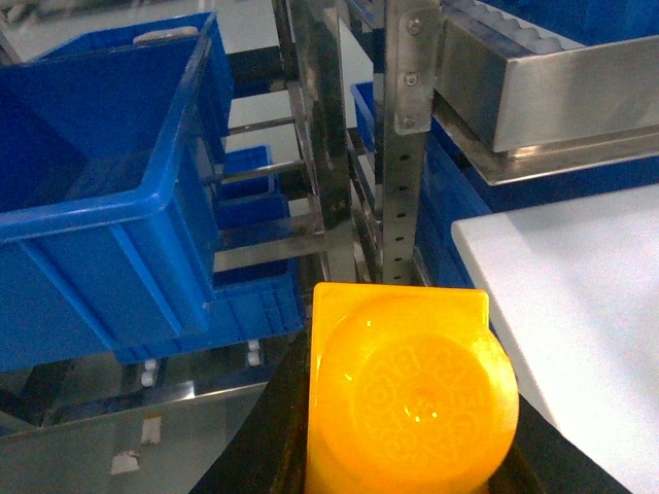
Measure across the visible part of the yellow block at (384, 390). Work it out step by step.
Real size ≈ 3.2 cm
Edges: (310, 390), (517, 390)
Size in the image = 517 - 310 = 207 px
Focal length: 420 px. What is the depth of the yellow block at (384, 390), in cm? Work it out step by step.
Distance from the camera = focal length · real size / size in the image = 420 · 3.2 / 207 = 6.5 cm
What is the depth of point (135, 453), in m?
1.022
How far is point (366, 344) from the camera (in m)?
0.066
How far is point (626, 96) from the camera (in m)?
0.309
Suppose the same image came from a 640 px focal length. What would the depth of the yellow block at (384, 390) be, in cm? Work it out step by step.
Distance from the camera = focal length · real size / size in the image = 640 · 3.2 / 207 = 9.9 cm
